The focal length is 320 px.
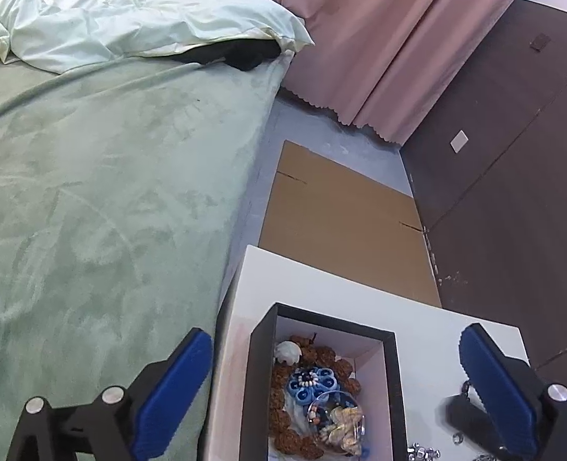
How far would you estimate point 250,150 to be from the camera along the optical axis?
0.460 meters

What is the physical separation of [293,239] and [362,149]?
85.0 cm

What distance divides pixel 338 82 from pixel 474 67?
72.6 centimetres

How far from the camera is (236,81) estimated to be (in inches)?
22.74

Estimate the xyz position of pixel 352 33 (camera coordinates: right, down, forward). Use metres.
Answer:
(0.284, -0.921, 1.269)

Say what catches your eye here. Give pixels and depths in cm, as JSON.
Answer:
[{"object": "green bed", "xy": [65, 202], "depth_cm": 26.4}, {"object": "gold butterfly brooch", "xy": [344, 422], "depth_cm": 20.4}, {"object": "black jewelry box", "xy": [323, 393], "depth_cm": 21.9}]

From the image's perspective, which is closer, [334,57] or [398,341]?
[398,341]

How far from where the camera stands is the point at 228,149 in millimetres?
429

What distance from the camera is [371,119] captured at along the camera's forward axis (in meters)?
1.636

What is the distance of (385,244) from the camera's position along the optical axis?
3.839 ft

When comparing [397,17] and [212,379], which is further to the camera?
[397,17]

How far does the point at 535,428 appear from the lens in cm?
5.0

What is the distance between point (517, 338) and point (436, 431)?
26.2cm

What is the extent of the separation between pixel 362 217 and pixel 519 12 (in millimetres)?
1347

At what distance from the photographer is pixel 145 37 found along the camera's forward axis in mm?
465

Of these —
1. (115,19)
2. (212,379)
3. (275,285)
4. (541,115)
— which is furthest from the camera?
(541,115)

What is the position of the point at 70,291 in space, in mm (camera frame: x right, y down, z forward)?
(-178, 47, 218)

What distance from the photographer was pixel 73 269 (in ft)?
0.757
